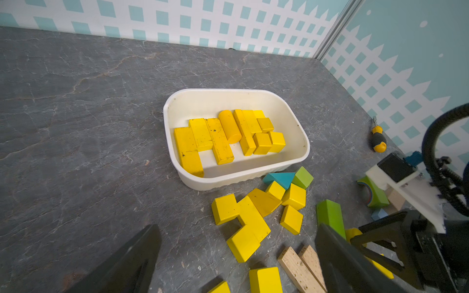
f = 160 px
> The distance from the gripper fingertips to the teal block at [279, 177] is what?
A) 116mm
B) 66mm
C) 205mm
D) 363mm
C) 205mm
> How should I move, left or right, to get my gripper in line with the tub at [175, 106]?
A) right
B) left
B) left
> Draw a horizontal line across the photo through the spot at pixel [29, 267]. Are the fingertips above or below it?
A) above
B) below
A) above
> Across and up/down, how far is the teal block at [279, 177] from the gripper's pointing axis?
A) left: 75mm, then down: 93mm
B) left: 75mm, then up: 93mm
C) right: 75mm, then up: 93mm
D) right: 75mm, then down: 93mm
D) right: 75mm, then down: 93mm
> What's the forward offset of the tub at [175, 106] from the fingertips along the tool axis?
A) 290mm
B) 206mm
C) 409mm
B) 206mm
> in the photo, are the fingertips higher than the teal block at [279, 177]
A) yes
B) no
B) no
